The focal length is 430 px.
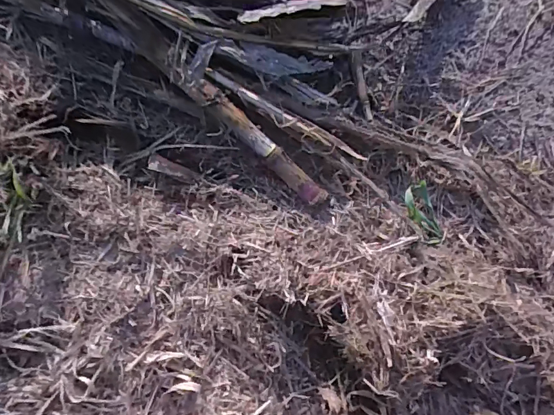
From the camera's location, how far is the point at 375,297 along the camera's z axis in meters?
0.558

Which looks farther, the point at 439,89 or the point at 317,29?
the point at 439,89

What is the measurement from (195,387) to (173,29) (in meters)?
0.455

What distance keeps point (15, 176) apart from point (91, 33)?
0.206 meters

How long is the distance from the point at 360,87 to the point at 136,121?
0.307m

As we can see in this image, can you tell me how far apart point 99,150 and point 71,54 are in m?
0.128

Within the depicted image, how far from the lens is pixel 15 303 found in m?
0.539

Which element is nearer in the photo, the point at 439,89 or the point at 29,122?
the point at 29,122

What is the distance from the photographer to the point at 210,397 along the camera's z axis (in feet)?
1.867

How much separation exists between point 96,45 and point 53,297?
330mm

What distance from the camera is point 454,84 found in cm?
60.5

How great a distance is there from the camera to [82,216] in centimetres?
55.2

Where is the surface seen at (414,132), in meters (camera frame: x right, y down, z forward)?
(0.194, -0.107, 0.613)

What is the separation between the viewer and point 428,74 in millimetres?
604

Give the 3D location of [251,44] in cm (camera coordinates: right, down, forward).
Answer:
(-3.2, -20.6, 54.4)

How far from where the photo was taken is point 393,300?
56.9 centimetres

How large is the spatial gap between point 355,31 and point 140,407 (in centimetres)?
56.3

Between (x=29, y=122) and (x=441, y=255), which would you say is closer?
(x=29, y=122)

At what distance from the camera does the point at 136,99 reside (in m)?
0.576

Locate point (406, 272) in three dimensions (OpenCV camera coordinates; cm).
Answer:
(17.4, 8.7, 57.9)

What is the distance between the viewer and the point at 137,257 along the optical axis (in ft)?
1.873
